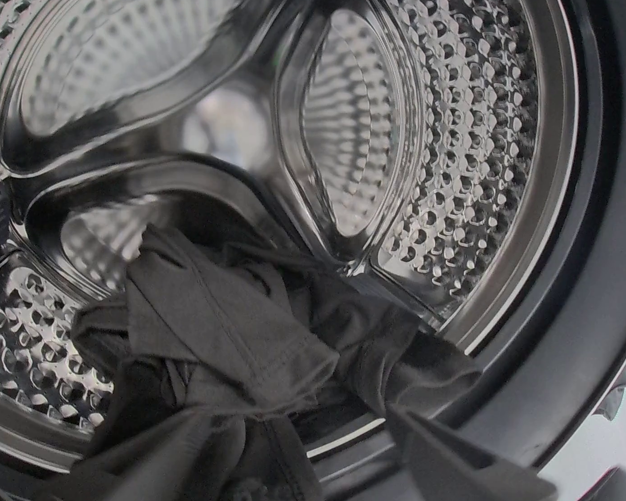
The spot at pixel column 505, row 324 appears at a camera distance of 11.2cm.
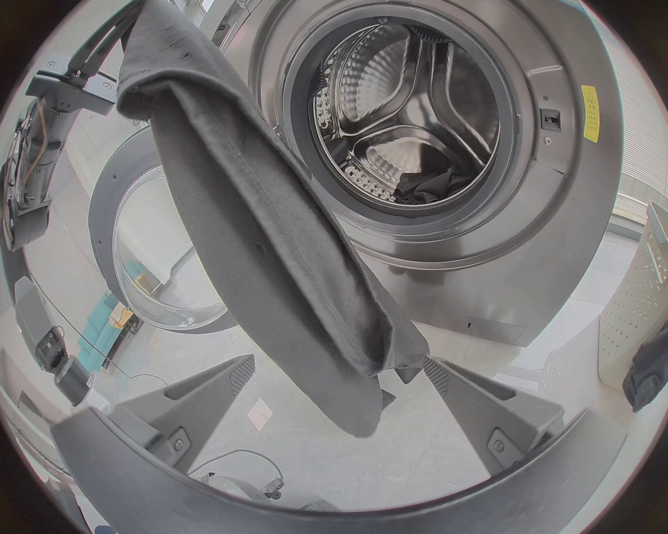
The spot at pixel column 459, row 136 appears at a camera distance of 31.3cm.
